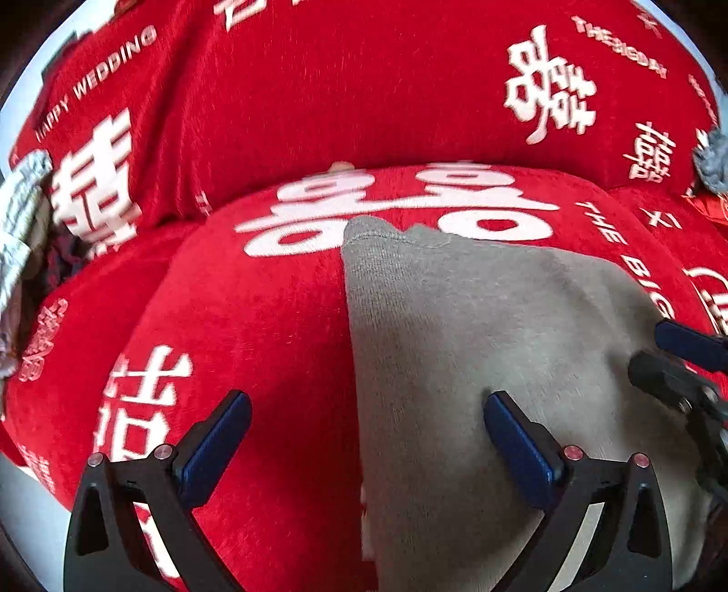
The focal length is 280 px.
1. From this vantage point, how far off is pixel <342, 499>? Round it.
approximately 0.12m
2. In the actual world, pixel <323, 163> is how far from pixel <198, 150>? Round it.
approximately 0.21m
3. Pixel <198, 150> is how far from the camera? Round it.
approximately 0.33m
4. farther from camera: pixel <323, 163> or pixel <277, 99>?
pixel <323, 163>
